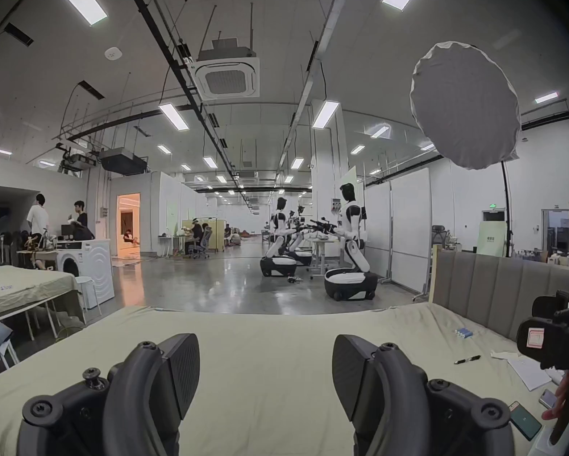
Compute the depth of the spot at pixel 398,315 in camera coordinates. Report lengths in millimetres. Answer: 969 mm.
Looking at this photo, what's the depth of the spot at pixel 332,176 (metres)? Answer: It's about 6.231 m away.
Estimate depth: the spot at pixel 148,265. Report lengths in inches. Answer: Estimated at 187.9 in.
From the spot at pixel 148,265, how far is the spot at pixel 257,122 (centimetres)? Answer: Around 608.0 cm.
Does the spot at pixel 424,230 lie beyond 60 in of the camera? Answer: yes
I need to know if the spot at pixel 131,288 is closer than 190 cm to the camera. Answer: no
